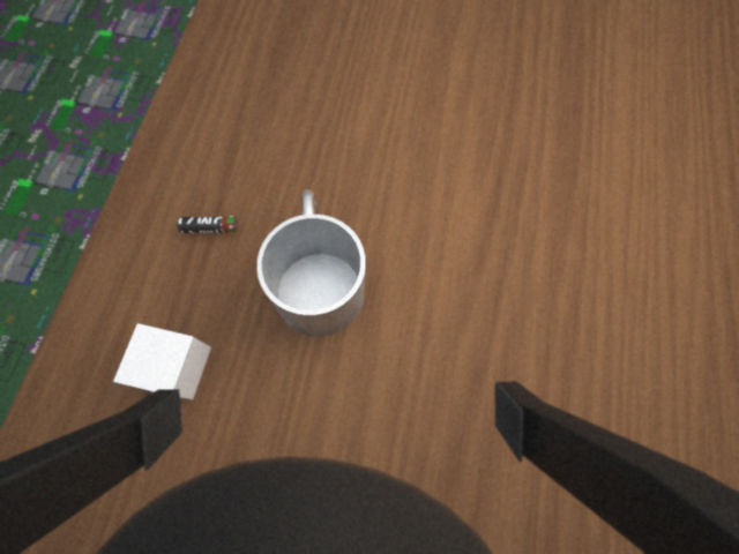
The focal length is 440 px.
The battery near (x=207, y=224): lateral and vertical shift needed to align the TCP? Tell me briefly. You'd go 0.132 metres to the left and 0.065 metres up.
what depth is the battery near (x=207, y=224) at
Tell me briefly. Estimated at 0.391 metres.
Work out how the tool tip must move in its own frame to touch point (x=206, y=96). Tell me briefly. 0.155 metres to the left, 0.198 metres up and 0.331 metres forward.
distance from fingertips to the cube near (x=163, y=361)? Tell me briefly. Something like 0.224 metres.
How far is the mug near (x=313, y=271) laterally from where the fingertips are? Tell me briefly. 0.037 metres to the left, approximately.
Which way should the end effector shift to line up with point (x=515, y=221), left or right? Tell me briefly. I'm going with right.
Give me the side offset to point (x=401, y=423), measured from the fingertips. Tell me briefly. About 0.038 metres to the right, I think.
